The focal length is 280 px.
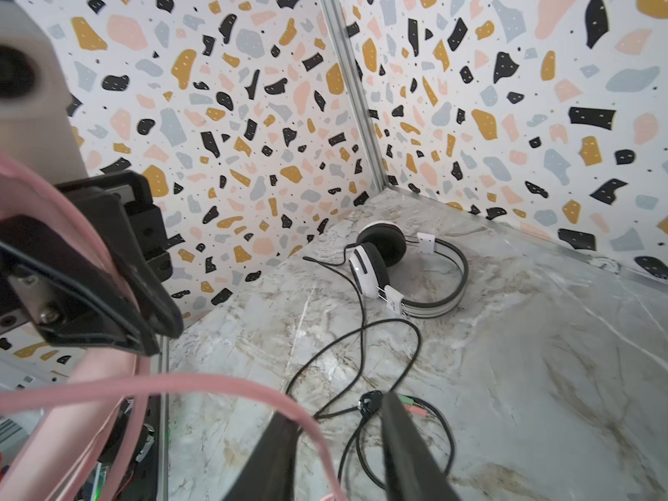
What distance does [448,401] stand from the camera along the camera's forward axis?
37.0 cm

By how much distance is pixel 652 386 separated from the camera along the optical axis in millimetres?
303

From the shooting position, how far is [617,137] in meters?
0.356

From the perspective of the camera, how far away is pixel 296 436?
0.089 metres

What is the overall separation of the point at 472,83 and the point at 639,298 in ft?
1.282

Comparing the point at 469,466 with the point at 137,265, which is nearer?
the point at 137,265

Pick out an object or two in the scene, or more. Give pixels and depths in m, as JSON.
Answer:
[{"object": "white headphones", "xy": [405, 268], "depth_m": 0.575}]

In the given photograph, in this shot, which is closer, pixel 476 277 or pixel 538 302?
pixel 538 302

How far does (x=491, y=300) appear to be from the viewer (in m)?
0.450

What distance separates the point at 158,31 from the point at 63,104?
0.611m

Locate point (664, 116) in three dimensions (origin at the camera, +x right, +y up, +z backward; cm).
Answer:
(37.7, 14.3, -31.1)

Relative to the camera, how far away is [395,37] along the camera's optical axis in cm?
56.7

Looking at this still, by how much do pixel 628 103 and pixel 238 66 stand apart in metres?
0.689

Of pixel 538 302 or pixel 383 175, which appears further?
pixel 383 175

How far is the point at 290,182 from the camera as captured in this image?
0.785m

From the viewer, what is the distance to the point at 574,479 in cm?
27.6

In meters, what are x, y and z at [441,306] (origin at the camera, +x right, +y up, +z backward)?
(0.169, -0.082, -0.437)

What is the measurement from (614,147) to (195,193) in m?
0.782
